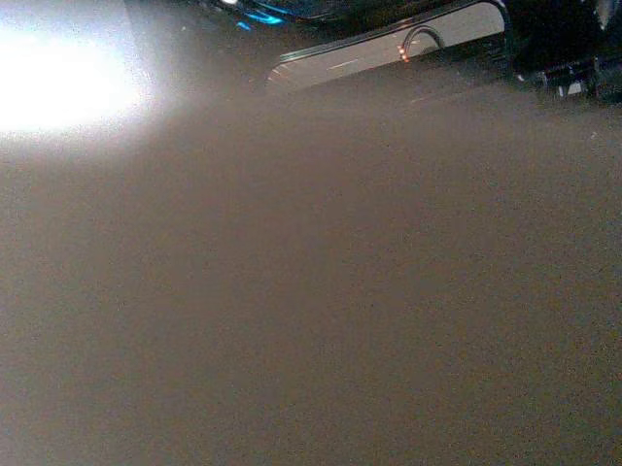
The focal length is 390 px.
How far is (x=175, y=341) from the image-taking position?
89mm

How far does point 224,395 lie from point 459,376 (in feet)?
0.17

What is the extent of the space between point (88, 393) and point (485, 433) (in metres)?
0.08

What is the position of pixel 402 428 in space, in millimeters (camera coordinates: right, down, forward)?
(19, 42, 82)

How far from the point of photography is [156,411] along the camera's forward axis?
3.18 inches

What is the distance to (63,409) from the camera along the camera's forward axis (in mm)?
79

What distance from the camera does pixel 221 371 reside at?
3.40 inches

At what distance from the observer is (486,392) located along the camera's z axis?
0.08m

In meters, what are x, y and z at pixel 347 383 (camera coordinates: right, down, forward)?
(0.008, 0.035, 0.088)

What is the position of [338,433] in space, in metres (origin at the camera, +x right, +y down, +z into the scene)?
(0.006, 0.042, 0.081)

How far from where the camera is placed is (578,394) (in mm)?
80

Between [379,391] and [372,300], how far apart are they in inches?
0.87

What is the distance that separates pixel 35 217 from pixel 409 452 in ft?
0.27

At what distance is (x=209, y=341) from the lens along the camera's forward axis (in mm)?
90

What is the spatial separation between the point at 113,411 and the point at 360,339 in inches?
2.15

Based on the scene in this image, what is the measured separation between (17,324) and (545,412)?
0.12 meters

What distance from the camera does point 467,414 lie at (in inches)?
3.24

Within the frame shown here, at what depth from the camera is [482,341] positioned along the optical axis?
91 millimetres
